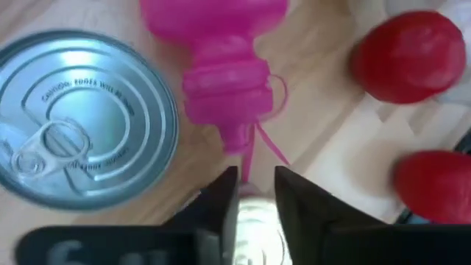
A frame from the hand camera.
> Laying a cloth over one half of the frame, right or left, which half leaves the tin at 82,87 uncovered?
Right
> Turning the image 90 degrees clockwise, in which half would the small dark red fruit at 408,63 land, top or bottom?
Bottom
